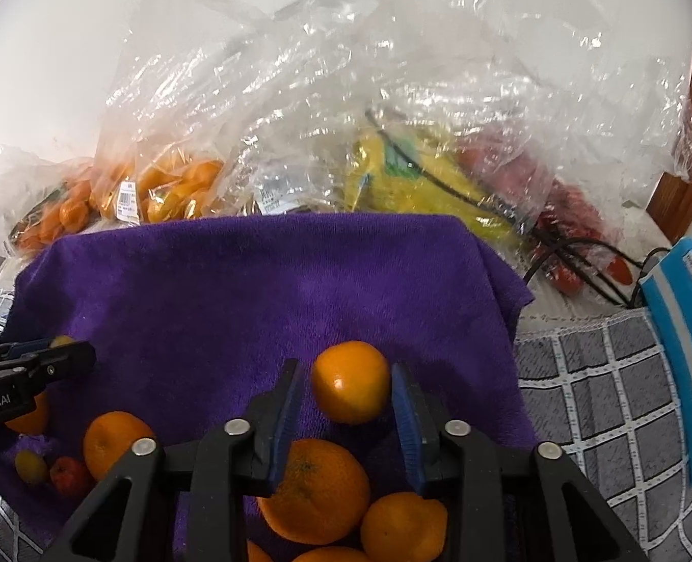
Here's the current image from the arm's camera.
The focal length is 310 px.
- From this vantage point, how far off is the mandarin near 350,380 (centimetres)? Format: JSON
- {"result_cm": 10.4}
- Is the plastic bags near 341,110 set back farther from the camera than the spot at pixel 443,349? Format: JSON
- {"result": true}
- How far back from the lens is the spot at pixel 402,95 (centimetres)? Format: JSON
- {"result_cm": 17.5}
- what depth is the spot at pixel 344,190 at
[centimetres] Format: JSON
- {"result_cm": 19.7}
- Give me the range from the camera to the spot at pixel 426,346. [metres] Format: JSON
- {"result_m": 0.150}
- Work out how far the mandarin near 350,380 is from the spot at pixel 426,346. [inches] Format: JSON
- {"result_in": 2.4}
